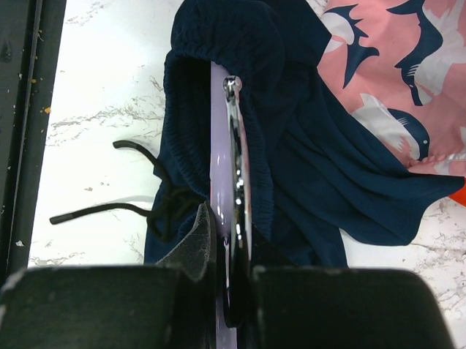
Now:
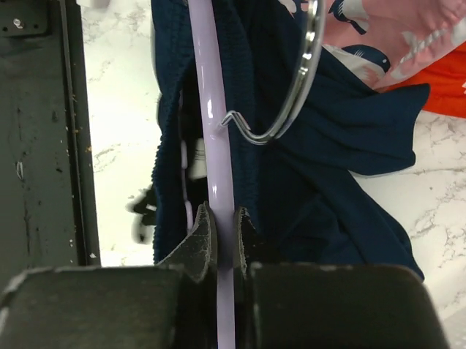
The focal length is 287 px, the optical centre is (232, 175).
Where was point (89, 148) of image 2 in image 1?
[46, 110]
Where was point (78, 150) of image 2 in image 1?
[30, 107]
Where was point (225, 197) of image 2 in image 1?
moved
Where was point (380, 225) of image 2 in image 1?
hidden
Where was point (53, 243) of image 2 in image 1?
out of view
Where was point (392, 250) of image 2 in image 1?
hidden
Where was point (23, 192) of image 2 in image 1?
out of view
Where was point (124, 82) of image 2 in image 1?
[117, 40]
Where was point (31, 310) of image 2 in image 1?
on the gripper
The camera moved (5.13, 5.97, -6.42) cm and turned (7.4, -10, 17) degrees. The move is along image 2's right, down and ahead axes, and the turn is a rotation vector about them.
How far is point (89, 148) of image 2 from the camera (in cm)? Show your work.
Match in image 1: (46, 110)
Lens distortion: small
With the camera's turn undone = (46, 110) rotated by (-7.4, 10, -17) degrees = (107, 196)
Disparity in y = 196 - 148 = 48 px
Pixels from centre = 196 - 175 = 21 px
Depth = (focal length · move down - pixels from centre · move ahead) / disparity = (287 · 5.97 - 21 · (-6.42)) / 48 = (1713.39 - (-134.82)) / 48 = 1848.21 / 48 = 38.5 cm
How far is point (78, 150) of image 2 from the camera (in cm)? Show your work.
Match in image 1: (30, 107)
Lens distortion: small
With the camera's turn undone = (30, 107) rotated by (-7.4, 10, -17) degrees = (94, 198)
Disparity in y = 198 - 150 = 48 px
Pixels from centre = 198 - 175 = 23 px
Depth = (focal length · move down - pixels from centre · move ahead) / disparity = (287 · 5.97 - 23 · (-6.42)) / 48 = (1713.39 - (-147.66)) / 48 = 1861.05 / 48 = 38.8 cm
